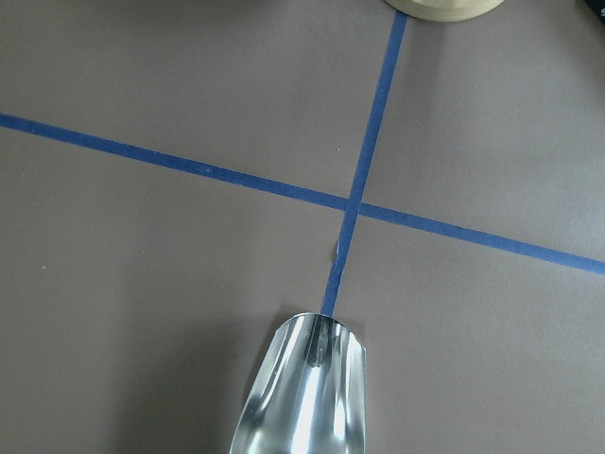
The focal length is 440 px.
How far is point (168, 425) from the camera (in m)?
0.346
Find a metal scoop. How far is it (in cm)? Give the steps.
Position in the image: (305, 406)
Edges: (253, 383), (364, 383)
Span in the image = 364 - 253 = 111 px
True span ~ 8.4 cm
Depth = focal length * true span / span in the image = 440 * 8.4 / 111 = 33.3 cm
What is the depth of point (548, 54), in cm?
34.9
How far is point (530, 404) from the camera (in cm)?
35.3
